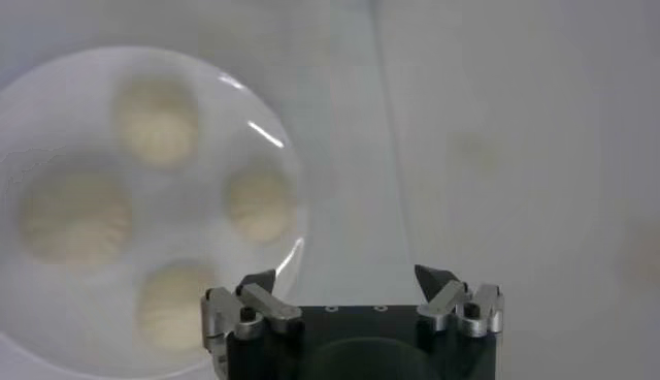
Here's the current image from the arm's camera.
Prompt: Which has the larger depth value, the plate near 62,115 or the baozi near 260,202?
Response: Probably the baozi.

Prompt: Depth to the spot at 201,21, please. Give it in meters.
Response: The spot at 201,21 sits about 0.402 m away.

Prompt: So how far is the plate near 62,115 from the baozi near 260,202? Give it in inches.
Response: About 8.1 in apart.

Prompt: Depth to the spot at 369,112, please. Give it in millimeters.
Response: It's about 571 mm away.

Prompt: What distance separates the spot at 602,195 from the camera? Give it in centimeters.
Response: The camera is 39.4 cm from the spot at 602,195.

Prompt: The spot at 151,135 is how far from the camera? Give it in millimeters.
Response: That's 345 mm.

